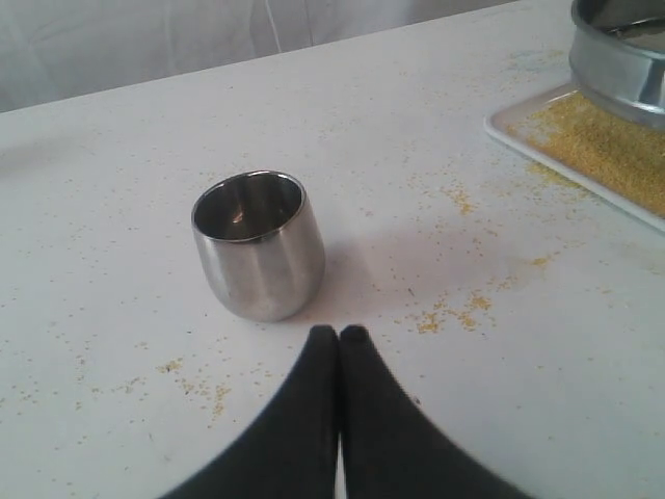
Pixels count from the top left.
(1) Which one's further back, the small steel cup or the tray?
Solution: the tray
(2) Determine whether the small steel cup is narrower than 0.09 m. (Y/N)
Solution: Y
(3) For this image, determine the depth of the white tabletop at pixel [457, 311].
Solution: 0.307 m
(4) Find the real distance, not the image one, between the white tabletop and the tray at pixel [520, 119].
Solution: 0.238 m
